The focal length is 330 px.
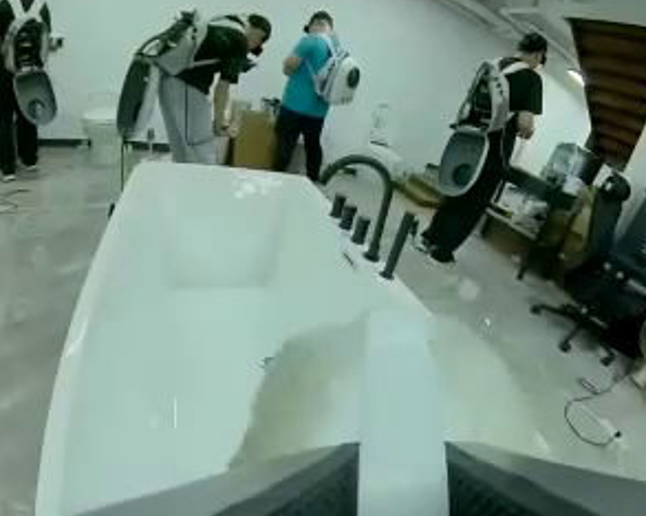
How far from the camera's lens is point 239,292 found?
1419mm

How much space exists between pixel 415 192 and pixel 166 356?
335.9 centimetres

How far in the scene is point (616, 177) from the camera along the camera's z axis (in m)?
1.64

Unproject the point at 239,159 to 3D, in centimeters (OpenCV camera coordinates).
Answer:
(-77.0, -88.8, 302.2)

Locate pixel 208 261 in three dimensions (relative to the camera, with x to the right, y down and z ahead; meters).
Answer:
(-0.482, 0.011, 1.406)

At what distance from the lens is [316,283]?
116.6cm

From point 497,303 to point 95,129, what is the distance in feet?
11.37

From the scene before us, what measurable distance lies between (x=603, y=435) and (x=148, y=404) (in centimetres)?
183.7

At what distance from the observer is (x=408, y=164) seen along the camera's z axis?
4.35 m

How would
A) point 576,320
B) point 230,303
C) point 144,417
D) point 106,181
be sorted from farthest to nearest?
point 106,181 → point 576,320 → point 230,303 → point 144,417

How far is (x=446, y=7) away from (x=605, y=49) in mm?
1944

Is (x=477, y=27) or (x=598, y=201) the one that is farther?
(x=477, y=27)

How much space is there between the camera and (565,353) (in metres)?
1.65

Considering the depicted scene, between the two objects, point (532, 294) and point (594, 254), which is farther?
point (532, 294)

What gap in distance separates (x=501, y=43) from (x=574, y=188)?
289.5cm

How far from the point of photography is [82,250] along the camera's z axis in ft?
5.45

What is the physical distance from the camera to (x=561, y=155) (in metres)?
3.42

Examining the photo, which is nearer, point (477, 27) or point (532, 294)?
point (532, 294)

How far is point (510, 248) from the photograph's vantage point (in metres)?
2.87

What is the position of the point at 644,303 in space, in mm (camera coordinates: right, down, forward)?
(2108, 270, 1568)

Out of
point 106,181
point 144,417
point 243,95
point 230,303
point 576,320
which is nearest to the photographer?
point 144,417

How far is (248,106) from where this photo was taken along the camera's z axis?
9.987 ft

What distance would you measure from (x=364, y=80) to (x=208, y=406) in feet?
12.47
